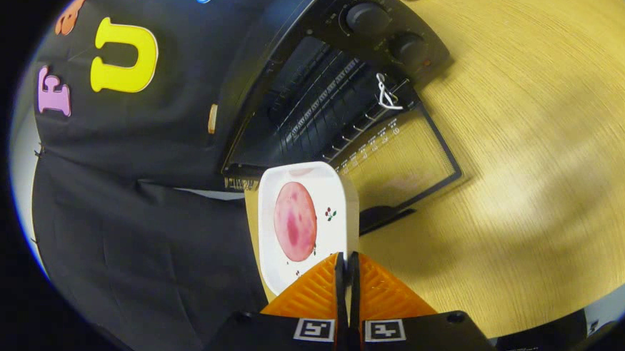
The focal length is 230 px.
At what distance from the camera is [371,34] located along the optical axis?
0.534ft

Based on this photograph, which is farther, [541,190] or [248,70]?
[248,70]

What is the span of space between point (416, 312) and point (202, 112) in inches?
31.61

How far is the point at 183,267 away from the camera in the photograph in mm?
690

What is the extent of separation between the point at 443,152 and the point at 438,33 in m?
0.205

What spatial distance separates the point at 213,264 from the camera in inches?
29.65

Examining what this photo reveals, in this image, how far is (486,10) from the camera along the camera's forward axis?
0.508ft

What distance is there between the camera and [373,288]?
0.098 metres

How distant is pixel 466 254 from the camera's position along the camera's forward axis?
7.25 inches

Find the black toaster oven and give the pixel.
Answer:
(327, 72)

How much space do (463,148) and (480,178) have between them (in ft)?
0.145

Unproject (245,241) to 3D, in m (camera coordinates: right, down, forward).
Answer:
(-0.279, 0.304, 0.868)

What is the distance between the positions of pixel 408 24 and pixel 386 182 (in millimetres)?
222

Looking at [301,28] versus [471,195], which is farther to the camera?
[471,195]

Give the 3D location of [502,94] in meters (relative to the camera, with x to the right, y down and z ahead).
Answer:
(0.196, -0.097, 0.165)

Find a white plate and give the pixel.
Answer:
(338, 188)

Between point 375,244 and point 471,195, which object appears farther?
point 375,244

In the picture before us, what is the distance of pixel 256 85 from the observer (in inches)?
8.06

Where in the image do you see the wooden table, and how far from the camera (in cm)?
[534,114], 13.4 cm

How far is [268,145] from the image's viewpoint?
15.48 inches
